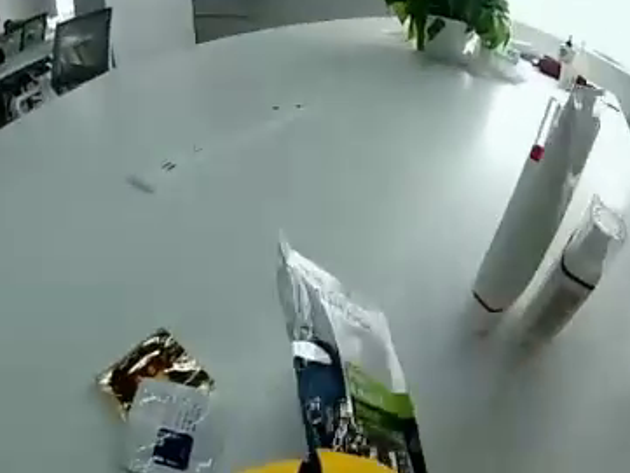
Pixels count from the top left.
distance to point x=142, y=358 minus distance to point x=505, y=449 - 37 mm
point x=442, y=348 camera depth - 240 mm
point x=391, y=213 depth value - 348 mm
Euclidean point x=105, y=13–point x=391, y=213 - 1904 mm
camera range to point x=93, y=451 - 169 mm
